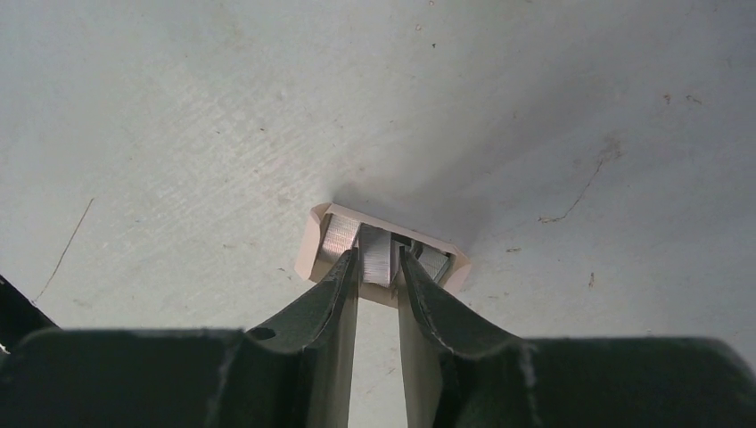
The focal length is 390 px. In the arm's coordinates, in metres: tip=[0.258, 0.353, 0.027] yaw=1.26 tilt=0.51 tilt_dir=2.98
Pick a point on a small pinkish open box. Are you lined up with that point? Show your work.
Small pinkish open box: pixel (312, 245)
Where the gripper would land: (379, 245)
Offset right in the image ≈ -0.026 m
Offset up in the image ≈ 0.003 m
Image right, in the arm's axes = (cos(yaw), sin(yaw)) = (cos(1.26), sin(1.26)) = (0.306, 0.952)
Image up, in the arm's axes = (-sin(yaw), cos(yaw)) = (-0.952, 0.306)
Move = offset right × image right + offset up × image up = -0.026 × (0.306, 0.952) + 0.003 × (-0.952, 0.306) = (-0.011, -0.024) m
Target = tip + move = (0.258, 0.353) + (-0.011, -0.024) = (0.247, 0.329) m
Distance to move = √((-0.011)² + (-0.024)²) = 0.026 m
Lined up (within 0.02 m)? 0.026 ≥ 0.02, so no
